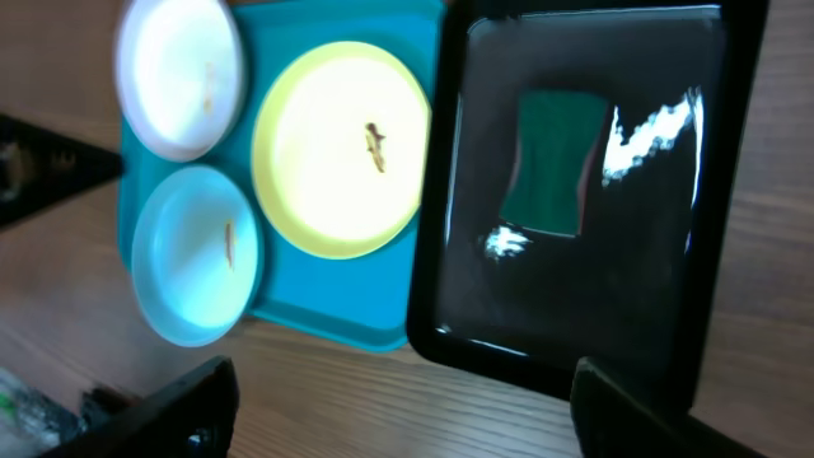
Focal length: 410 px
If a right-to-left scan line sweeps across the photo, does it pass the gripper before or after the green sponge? after
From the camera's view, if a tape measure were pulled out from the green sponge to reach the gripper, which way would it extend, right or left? left
